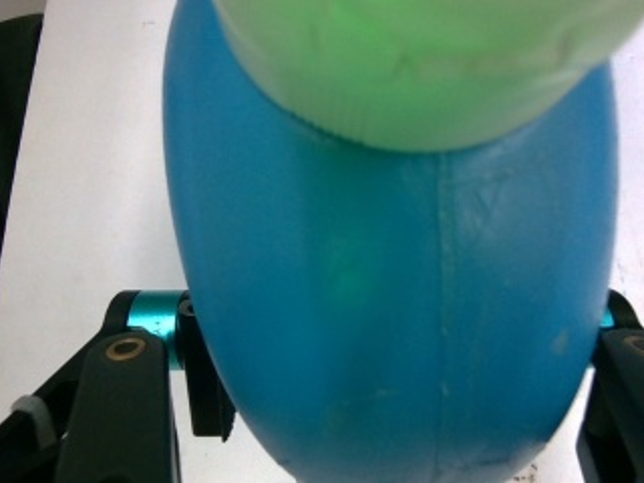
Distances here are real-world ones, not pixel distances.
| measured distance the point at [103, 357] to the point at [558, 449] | 197 mm |
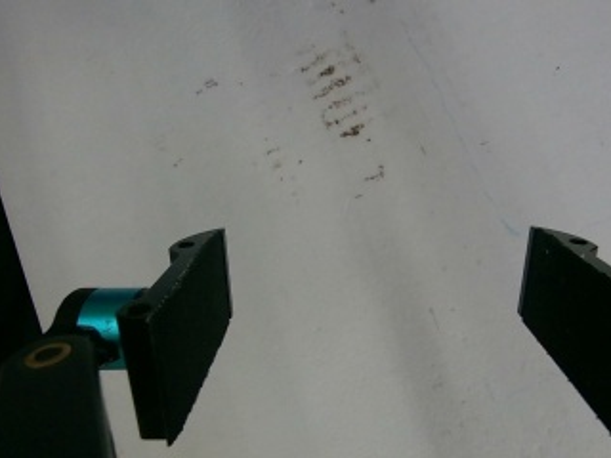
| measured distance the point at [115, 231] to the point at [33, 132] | 95 mm |
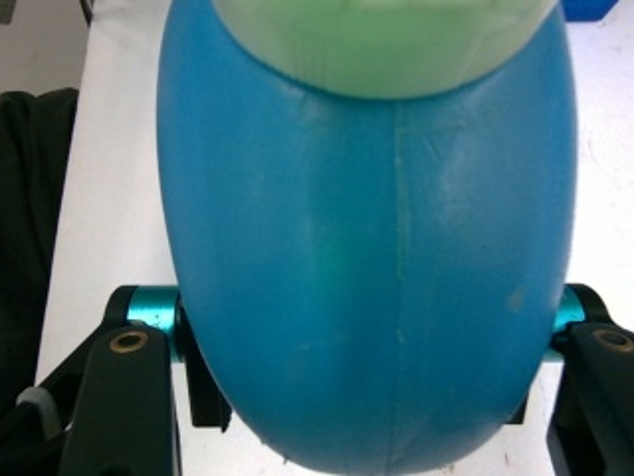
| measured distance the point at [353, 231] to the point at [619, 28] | 385 mm |
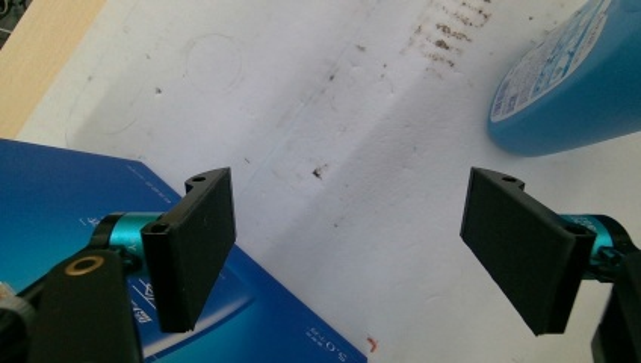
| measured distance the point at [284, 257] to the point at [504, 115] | 184 mm |
